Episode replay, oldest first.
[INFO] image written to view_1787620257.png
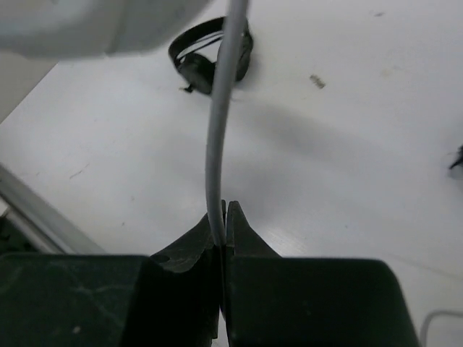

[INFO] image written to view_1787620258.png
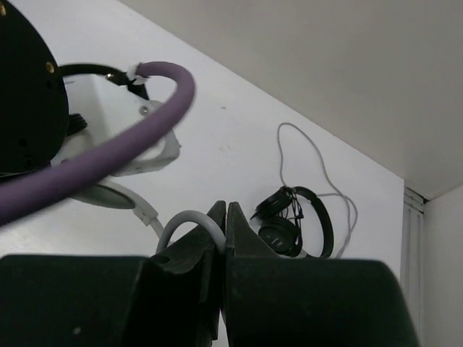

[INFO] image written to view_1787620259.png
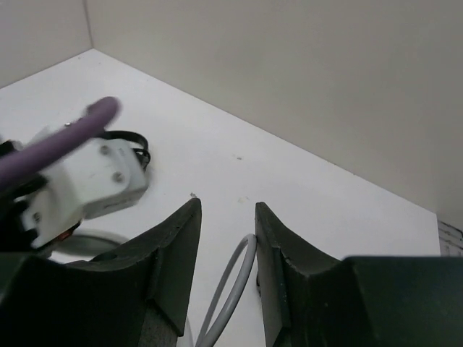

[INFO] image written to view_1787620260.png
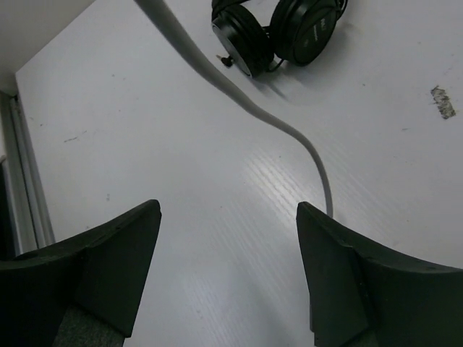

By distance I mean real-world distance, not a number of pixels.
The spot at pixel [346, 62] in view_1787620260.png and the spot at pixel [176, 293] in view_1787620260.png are 26.7 centimeters apart.
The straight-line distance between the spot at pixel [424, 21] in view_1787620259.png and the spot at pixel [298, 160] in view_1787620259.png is 38.6 centimeters.
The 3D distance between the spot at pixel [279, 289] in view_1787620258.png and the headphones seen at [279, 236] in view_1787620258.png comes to 47.8 centimeters.
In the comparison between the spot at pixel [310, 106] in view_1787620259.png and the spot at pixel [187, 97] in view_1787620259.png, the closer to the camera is the spot at pixel [310, 106] in view_1787620259.png.
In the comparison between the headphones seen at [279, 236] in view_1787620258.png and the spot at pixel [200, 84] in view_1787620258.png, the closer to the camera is the headphones seen at [279, 236] in view_1787620258.png.
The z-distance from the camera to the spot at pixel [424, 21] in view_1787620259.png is 49.2 centimeters.
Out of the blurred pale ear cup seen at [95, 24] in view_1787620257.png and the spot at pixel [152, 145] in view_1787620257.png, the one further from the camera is the spot at pixel [152, 145] in view_1787620257.png.
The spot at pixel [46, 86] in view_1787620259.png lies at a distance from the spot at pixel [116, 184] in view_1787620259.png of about 71.7 centimeters.
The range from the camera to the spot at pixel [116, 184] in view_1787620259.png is 16.5 centimeters.
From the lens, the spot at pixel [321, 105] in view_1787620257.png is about 42.3 centimeters away.
